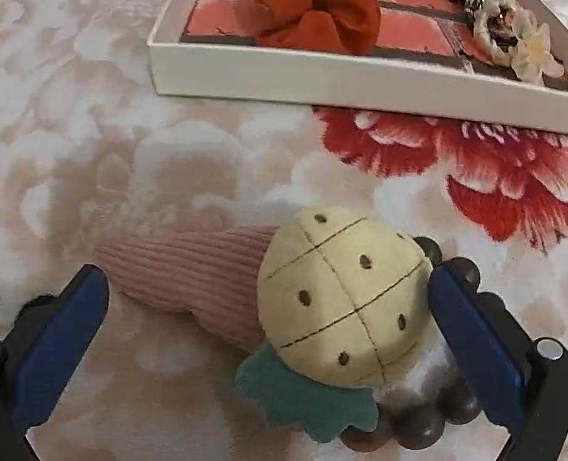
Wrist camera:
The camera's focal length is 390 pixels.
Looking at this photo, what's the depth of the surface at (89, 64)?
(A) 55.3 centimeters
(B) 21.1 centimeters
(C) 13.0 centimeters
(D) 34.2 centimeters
B
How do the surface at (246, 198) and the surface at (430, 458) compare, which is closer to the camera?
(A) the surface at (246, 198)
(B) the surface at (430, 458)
B
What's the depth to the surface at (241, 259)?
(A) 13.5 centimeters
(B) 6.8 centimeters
A
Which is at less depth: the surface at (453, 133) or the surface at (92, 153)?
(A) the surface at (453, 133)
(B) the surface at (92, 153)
B
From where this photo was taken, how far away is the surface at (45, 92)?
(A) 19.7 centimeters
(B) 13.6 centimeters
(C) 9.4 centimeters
A
